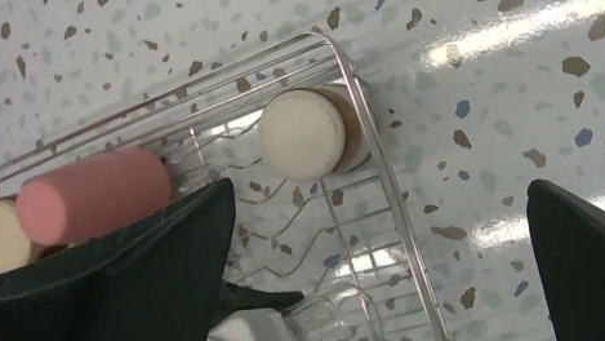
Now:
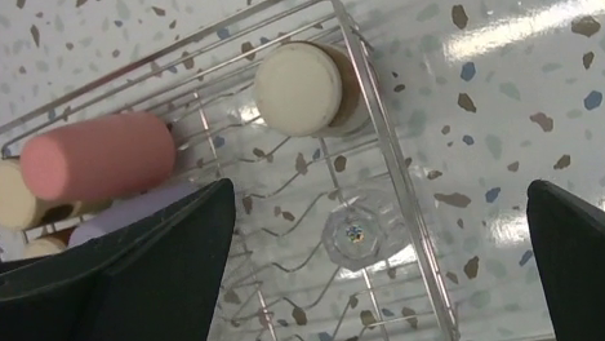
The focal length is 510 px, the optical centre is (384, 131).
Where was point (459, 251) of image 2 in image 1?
[456, 282]
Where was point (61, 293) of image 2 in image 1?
on the gripper
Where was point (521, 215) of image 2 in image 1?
[516, 247]
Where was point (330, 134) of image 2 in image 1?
[331, 175]
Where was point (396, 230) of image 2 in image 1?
[395, 262]
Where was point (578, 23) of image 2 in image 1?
[569, 64]
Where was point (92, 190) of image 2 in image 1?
[91, 233]
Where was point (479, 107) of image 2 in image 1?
[474, 144]
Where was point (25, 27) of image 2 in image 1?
[10, 58]
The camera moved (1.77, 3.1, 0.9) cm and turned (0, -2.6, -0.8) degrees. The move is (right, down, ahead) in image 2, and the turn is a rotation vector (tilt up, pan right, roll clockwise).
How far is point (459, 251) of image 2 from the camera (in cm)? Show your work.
Same point in image 1: (456, 282)
Lens distortion: small
Corrected for the turn = (456, 282) rotated by (0, 2.6, 0.8) degrees = (478, 284)
Parallax in y = 284 − 251 = 33 px
Pixels from centre = 284 − 131 = 153 px
Depth = (focal length × move down − pixels from centre × move ahead) / parallax = (510 × 3.1 − 153 × 0.9) / 33 = (1581 − 137.7) / 33 = 1443.3 / 33 = 43.7 cm
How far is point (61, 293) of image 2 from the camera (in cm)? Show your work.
Same point in image 1: it moves with the camera, so can't triangulate
Depth by eye ≈ 7.0 cm
